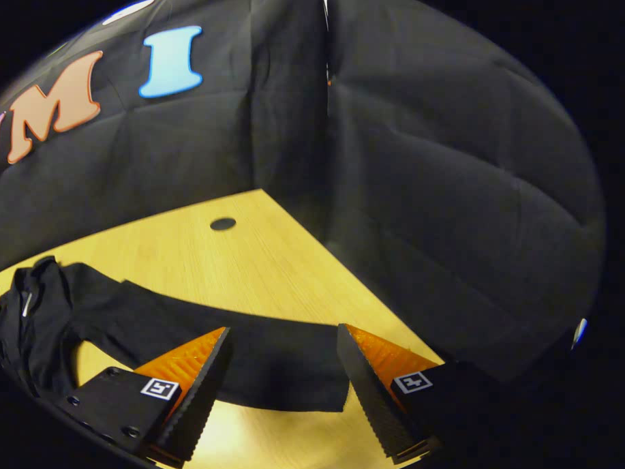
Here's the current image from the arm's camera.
[INFO] less depth (the spot at pixel (328, 209) vs the sleeve at (268, 359)): sleeve at (268, 359)
[INFO] the spot at pixel (403, 226) depth beyond the spot at pixel (467, 236) (cm): 17
[INFO] the spot at pixel (392, 293)/the spot at pixel (148, 333) closer to camera: spot at pixel (148, 333)
